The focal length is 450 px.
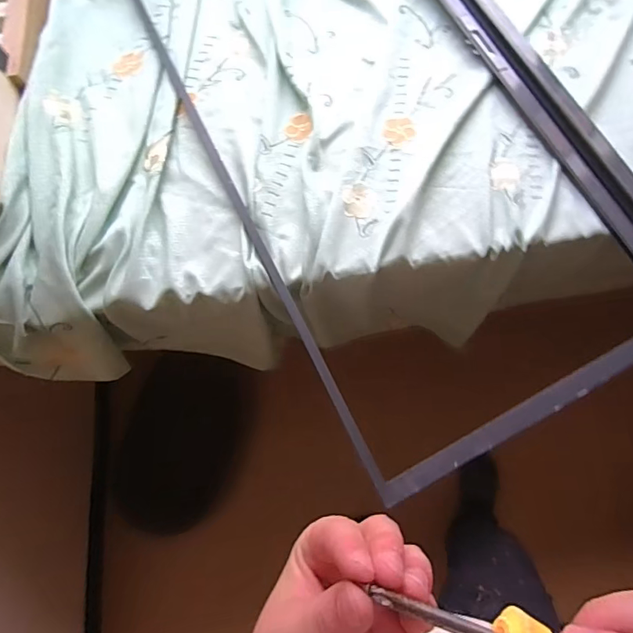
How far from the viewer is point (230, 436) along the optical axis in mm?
1555

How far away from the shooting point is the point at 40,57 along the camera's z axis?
820 millimetres

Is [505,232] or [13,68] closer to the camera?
[505,232]

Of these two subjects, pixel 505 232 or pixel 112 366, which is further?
pixel 112 366

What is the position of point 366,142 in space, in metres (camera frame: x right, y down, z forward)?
(0.090, -0.302, 0.739)

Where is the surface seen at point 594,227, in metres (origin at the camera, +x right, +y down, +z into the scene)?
(0.449, -0.145, 0.659)

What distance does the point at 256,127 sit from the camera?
2.473 feet

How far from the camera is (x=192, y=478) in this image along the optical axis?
151.8 centimetres

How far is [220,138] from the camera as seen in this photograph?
2.522ft

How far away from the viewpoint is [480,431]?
0.591 metres

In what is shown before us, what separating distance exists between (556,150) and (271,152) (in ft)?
1.559

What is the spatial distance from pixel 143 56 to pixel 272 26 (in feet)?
0.810

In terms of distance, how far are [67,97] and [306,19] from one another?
453mm

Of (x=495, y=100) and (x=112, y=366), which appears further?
(x=112, y=366)

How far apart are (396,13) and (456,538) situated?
3.970ft

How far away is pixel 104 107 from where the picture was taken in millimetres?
812

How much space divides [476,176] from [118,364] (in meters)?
0.698

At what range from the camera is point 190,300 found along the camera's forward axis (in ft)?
2.321

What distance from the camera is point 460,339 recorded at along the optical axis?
103.5cm

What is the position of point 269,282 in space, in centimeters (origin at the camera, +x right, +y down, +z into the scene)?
(-6.6, -5.7, 69.0)

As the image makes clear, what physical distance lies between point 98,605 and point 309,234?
128.7cm
